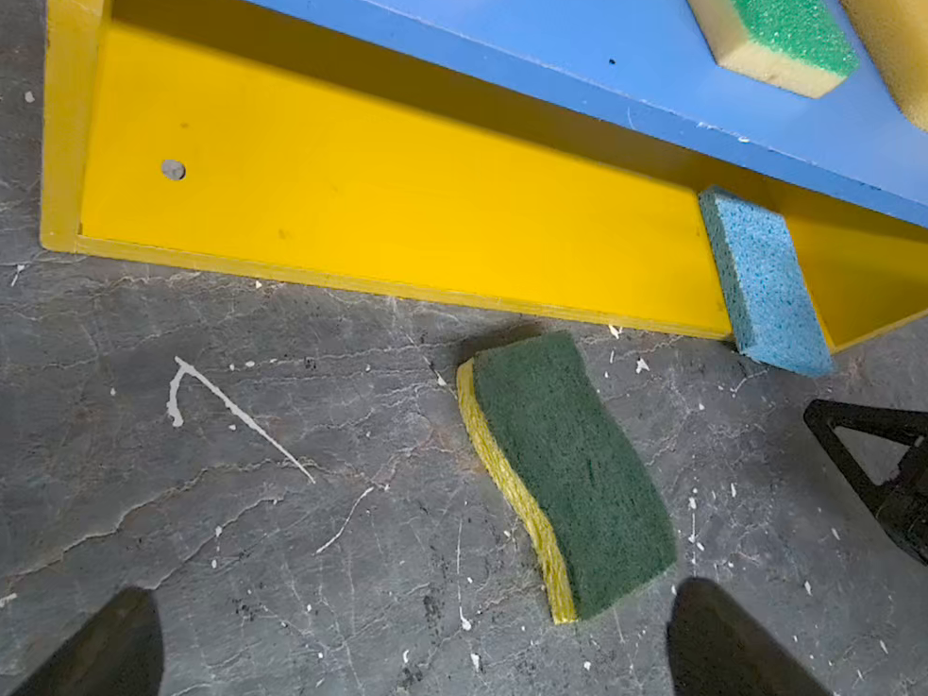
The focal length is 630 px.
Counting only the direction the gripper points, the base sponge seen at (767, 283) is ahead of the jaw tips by 311 millimetres.
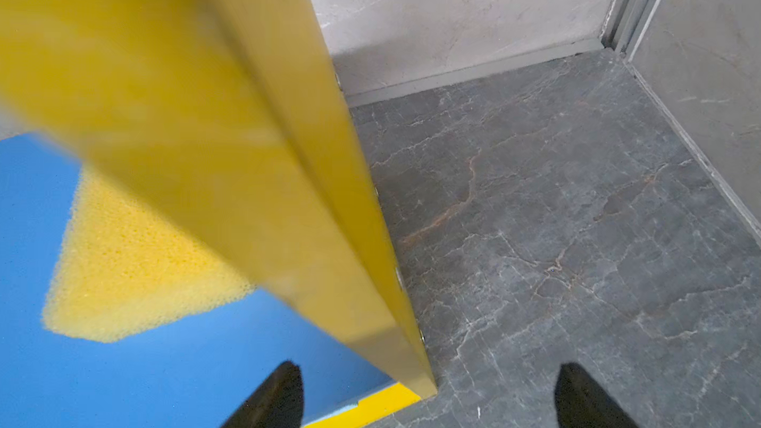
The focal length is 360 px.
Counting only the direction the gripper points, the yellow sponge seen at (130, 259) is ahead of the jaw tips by 45 millimetres.
